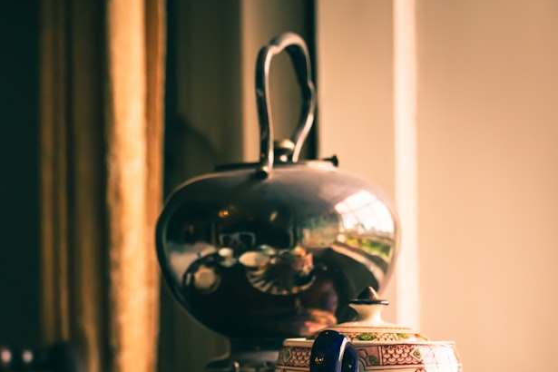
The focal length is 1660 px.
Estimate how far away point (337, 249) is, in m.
1.173
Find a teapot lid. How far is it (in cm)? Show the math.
Position in the image: (373, 322)
Opposite edges: (313, 333), (427, 337)
Apparent size = sqrt((427 - 313)^2 + (337 - 333)^2) = 114 px
Actual size ≈ 6.8 cm
Distance from the camera = focal length * actual size / apparent size = 1660 * 6.8 / 114 = 99.0 cm
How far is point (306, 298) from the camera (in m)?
1.181
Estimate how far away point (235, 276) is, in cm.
118.7
